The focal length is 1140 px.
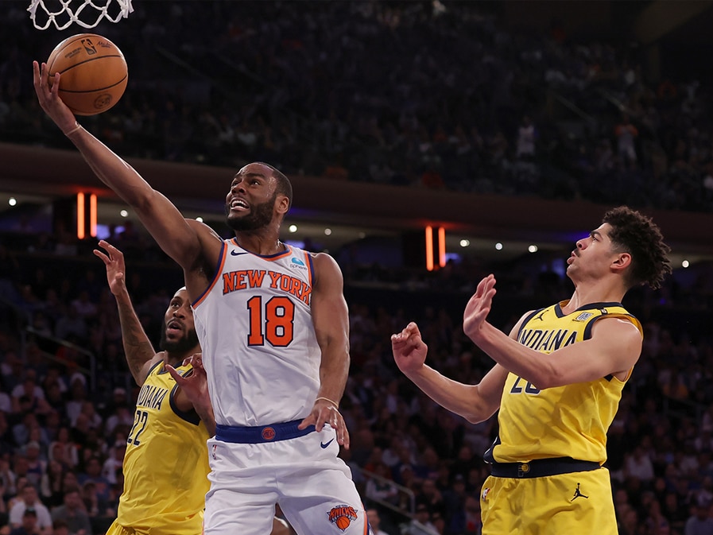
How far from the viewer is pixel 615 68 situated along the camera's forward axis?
25.6 m

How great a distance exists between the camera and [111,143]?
56.2ft

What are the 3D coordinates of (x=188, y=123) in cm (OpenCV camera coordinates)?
(-270, -231, 1824)

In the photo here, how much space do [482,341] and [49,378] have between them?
34.8ft

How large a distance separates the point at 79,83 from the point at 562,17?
25.3 meters

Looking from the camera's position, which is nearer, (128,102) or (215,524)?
(215,524)

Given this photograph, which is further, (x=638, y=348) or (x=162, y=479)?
(x=162, y=479)

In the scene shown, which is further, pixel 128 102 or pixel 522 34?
pixel 522 34

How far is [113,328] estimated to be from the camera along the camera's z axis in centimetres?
1599

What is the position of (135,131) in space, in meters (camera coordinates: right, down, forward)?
(-3.43, -2.11, 17.58)

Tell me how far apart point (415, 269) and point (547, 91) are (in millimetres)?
5141

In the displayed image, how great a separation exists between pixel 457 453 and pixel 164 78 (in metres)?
8.35

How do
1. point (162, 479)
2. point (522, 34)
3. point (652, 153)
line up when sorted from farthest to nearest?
point (522, 34) → point (652, 153) → point (162, 479)

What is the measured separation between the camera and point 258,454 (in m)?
4.50

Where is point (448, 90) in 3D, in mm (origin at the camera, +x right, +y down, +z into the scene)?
(1808, -3480, 22464)

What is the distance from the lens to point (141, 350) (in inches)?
253

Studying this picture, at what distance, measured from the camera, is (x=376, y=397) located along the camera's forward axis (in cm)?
1618

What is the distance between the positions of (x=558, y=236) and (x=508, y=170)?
2528 millimetres

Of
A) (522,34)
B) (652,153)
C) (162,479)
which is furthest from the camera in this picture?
(522,34)

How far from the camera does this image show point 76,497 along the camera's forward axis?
10739 mm

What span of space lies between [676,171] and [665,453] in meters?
6.56

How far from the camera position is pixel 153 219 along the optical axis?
4.37 meters

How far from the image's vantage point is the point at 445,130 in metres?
21.2
